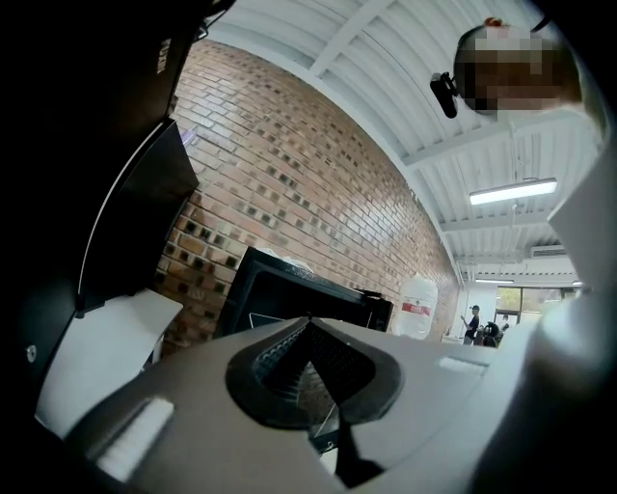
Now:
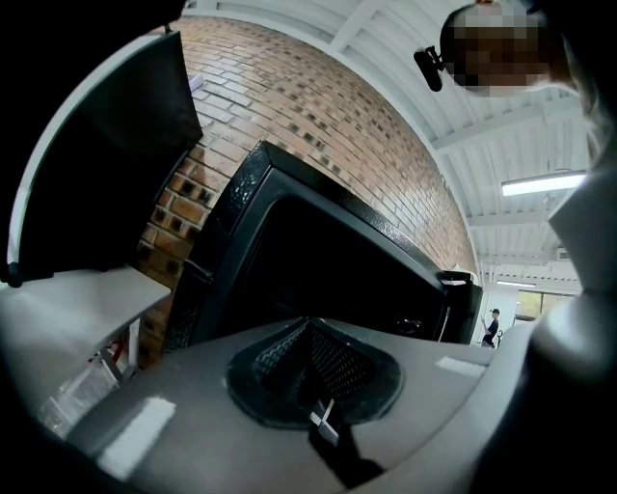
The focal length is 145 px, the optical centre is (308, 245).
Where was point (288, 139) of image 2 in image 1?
[267, 181]
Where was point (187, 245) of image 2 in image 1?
[194, 271]
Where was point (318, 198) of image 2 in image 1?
[273, 270]
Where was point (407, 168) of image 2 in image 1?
[372, 190]
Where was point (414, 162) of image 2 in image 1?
[380, 184]
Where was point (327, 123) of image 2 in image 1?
[299, 161]
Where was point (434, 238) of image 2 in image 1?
[400, 249]
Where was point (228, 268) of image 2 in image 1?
[242, 299]
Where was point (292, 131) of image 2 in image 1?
[270, 174]
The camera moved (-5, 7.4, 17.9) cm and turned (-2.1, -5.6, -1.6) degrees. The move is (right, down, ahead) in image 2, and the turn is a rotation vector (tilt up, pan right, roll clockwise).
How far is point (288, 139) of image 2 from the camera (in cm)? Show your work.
Same point in image 1: (267, 181)
Lens distortion: too large to triangulate
Depth by eye ≈ 49.4 cm
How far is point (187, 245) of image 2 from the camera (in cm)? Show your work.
Same point in image 1: (194, 271)
Lens distortion: too large to triangulate
Depth by eye ≈ 36.5 cm
